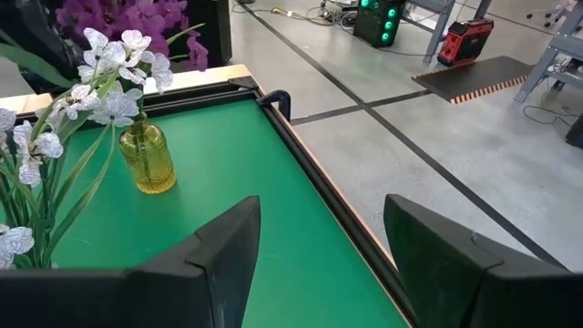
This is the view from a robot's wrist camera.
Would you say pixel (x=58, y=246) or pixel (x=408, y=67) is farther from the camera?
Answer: Pixel (x=408, y=67)
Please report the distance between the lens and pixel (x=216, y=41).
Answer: About 2.53 m
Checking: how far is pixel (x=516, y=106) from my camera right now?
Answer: About 2.39 m
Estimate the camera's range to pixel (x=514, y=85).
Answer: About 2.68 m
